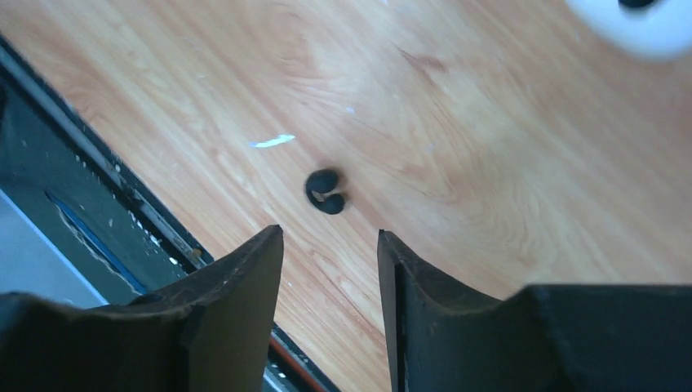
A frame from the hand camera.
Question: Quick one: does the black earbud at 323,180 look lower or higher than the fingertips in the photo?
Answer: In the photo, the black earbud at 323,180 appears higher than the fingertips.

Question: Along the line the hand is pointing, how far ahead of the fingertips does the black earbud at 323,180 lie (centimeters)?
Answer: I'd say 5.3 centimeters.

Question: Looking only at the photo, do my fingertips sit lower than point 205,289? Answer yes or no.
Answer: No.

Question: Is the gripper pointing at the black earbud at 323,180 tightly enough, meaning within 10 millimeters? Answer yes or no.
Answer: no

